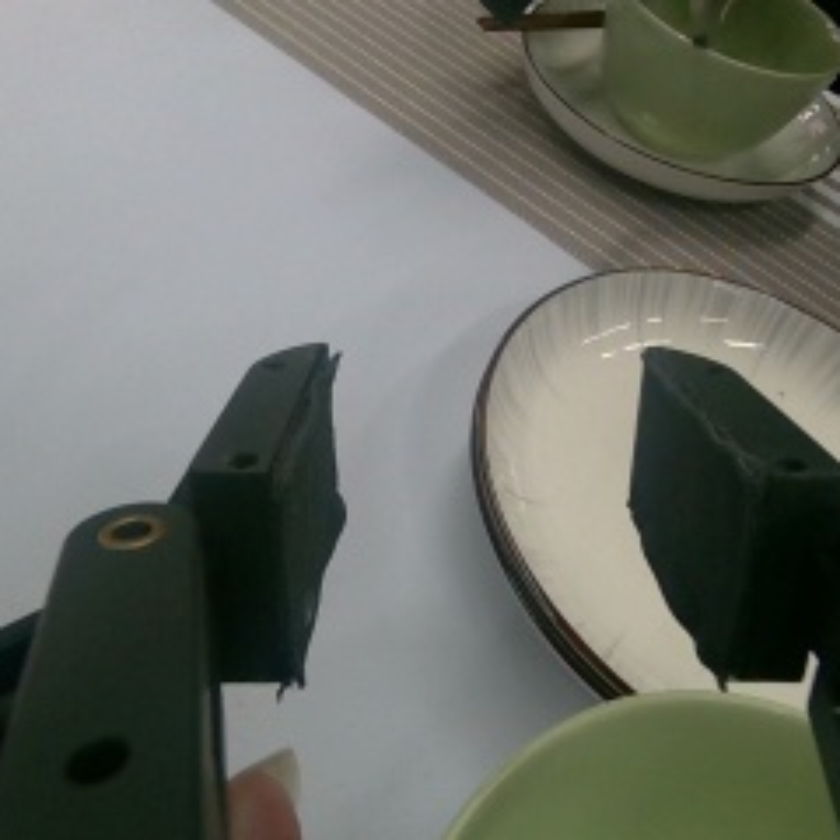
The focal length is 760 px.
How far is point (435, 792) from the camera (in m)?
0.194
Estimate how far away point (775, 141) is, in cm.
40.4
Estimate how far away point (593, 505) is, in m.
0.244
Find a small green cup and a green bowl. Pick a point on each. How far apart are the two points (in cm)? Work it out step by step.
Small green cup: pixel (701, 96), depth ≈ 34.7 cm
Green bowl: pixel (670, 764), depth ≈ 13.9 cm
Difference across the image ≈ 22.7 cm
Depth difference = 34.7 - 13.9 = 20.8 cm
Distance = √(difference across the image² + depth difference²) = √(22.7² + 20.8²) = 30.8 cm
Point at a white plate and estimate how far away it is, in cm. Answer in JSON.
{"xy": [558, 393], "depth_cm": 26.1}
